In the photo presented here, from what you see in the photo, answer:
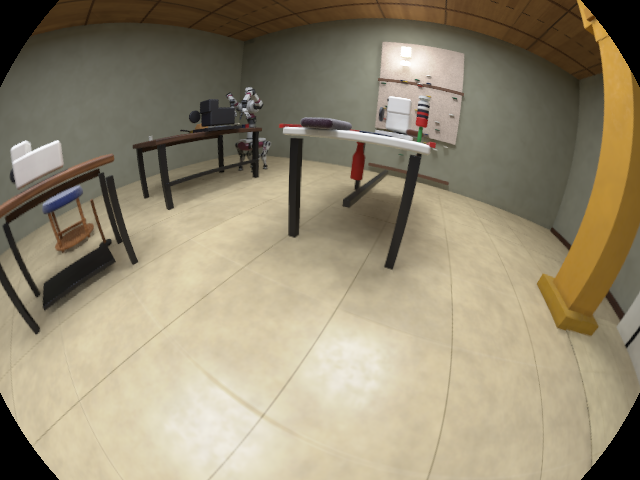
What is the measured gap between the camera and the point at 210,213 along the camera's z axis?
1.834m

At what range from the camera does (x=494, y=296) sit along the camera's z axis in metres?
1.062

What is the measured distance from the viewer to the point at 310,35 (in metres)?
3.160

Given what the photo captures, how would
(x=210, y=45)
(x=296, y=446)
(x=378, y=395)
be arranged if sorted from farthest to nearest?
(x=210, y=45)
(x=378, y=395)
(x=296, y=446)

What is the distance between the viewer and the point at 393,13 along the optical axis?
2.155m

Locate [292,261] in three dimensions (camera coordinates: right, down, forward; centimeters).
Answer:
(-16.9, 13.2, 129.7)

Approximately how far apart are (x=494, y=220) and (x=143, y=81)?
259.12 inches

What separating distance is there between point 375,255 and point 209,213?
5.014ft

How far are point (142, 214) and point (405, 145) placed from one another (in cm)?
250.2

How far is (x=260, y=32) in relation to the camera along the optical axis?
3320 mm

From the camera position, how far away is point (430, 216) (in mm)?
2183

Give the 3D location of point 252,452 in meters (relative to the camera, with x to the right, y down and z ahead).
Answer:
(-0.207, 0.651, 0.397)

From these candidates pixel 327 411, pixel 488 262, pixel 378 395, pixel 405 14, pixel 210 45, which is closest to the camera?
pixel 327 411

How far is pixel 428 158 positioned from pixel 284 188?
2769 mm

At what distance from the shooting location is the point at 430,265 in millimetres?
1351

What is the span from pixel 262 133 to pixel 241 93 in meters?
1.434

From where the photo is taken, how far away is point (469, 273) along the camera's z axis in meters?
1.282

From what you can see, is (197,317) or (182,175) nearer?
(197,317)

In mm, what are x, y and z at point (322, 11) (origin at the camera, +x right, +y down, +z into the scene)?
(49, -4453, 2438)

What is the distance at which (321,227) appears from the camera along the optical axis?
1.724m

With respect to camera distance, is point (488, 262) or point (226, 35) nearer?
point (488, 262)

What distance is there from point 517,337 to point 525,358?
0.152 metres

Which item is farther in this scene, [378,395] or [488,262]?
[488,262]
